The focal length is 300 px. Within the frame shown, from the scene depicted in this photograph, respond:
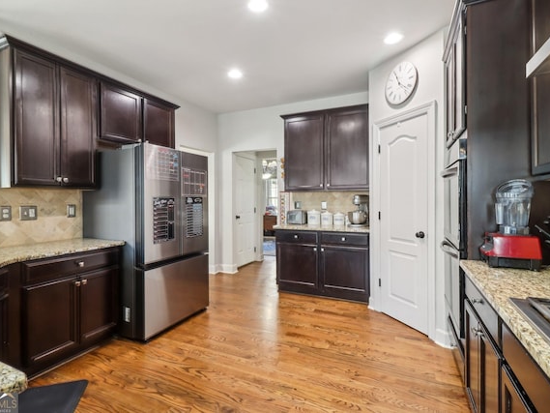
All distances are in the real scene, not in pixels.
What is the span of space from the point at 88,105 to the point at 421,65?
3077 millimetres

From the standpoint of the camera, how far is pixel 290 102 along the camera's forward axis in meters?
4.68

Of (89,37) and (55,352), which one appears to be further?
(89,37)

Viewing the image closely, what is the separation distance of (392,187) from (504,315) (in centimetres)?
226

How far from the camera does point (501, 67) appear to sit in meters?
1.76

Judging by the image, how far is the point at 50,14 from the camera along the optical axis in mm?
2331

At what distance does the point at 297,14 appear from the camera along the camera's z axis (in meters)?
2.43

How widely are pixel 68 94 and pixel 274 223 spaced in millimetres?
7408

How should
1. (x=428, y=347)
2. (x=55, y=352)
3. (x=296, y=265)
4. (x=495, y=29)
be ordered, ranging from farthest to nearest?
(x=296, y=265) > (x=428, y=347) > (x=55, y=352) > (x=495, y=29)

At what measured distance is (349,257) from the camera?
12.2ft

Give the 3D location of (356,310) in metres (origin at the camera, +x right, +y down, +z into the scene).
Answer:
(0.91, 1.17, 3.45)

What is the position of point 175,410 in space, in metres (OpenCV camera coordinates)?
(-0.60, 1.22, 1.81)

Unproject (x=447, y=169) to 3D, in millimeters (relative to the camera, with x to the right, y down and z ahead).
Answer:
(1231, -263, 2223)

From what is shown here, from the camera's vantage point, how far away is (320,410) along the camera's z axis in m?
1.82

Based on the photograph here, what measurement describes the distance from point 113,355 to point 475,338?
2.53 meters

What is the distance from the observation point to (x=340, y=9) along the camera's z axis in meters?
2.38

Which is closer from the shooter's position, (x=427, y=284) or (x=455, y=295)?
(x=455, y=295)

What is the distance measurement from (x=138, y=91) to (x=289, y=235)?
245cm

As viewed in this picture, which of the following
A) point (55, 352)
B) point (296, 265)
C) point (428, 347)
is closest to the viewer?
point (55, 352)

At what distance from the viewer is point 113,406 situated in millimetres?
1833

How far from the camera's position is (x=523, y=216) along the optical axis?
5.52ft

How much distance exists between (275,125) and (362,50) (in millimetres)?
2060

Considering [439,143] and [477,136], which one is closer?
[477,136]
